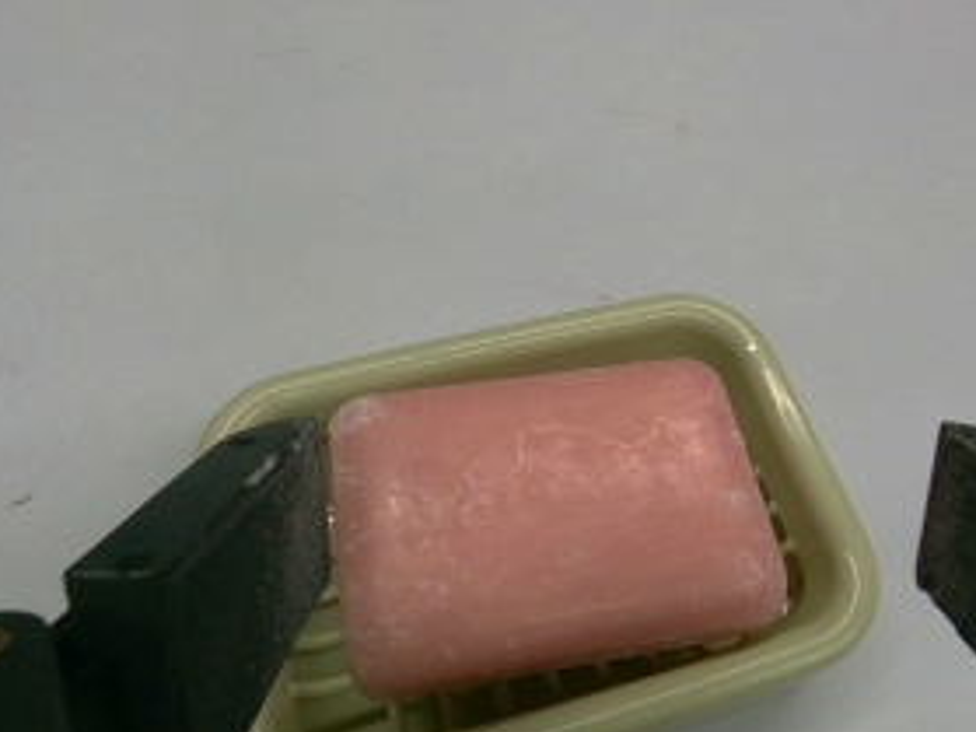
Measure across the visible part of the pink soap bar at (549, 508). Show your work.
Physical span ≈ 5.1 cm
Opposite edges: (527, 376), (575, 663)
Apparent span = √((575 − 527)² + (663 − 376)²) = 291 px
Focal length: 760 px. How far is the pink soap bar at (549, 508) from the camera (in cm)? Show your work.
Depth = focal length × physical span ÷ apparent span = 760 × 5.1 ÷ 291 = 13.3 cm
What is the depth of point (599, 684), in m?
0.14
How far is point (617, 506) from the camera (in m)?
0.13
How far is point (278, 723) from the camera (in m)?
0.13
